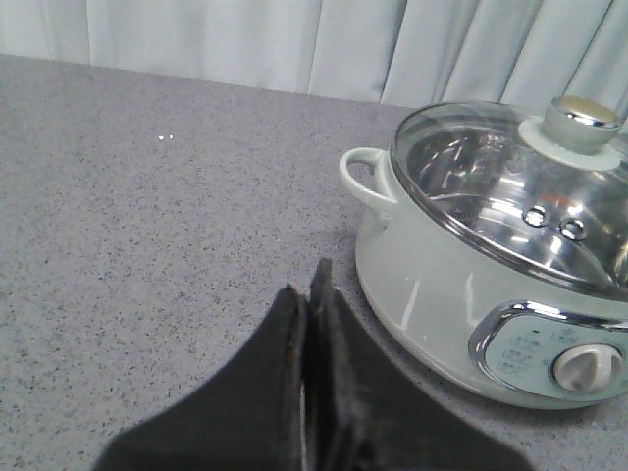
Q1. Is the camera more than 11 cm away from pixel column 391, row 404? True or false?
A1. False

Q2. please estimate depth for pixel column 117, row 320
A2. Approximately 36.6 cm

Q3. Report the point-to-point distance between pixel column 391, row 404 and pixel column 93, row 255.
A3. Approximately 39.9 cm

Q4. How far is pixel column 267, row 294 located from pixel column 11, row 326?
A4. Approximately 18.8 cm

Q5. Which one is deeper in the image, pixel column 267, row 294 or pixel column 42, row 164?
A5. Pixel column 42, row 164

Q6. Estimate the distance between the camera and pixel column 241, row 369.
A6. Approximately 8.1 cm

Q7. In terms of depth, which comes first from the camera: pixel column 93, row 255 or pixel column 11, row 326?
A7. Pixel column 11, row 326

